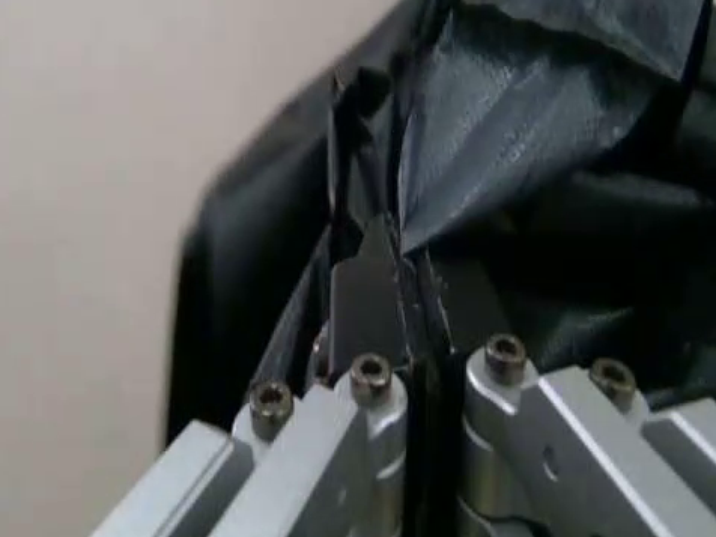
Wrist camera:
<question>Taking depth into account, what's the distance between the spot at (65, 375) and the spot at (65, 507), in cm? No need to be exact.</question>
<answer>Roughly 8 centimeters.</answer>
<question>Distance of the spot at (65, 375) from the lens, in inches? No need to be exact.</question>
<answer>The depth is 16 inches.</answer>
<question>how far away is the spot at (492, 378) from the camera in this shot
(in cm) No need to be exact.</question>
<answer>I'd estimate 9 centimeters.</answer>
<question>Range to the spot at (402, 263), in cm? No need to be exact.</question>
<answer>12 centimeters from the camera.</answer>
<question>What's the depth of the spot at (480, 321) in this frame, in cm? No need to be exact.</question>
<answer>Maybe 10 centimeters.</answer>
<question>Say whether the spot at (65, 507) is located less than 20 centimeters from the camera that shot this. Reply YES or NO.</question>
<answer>NO</answer>
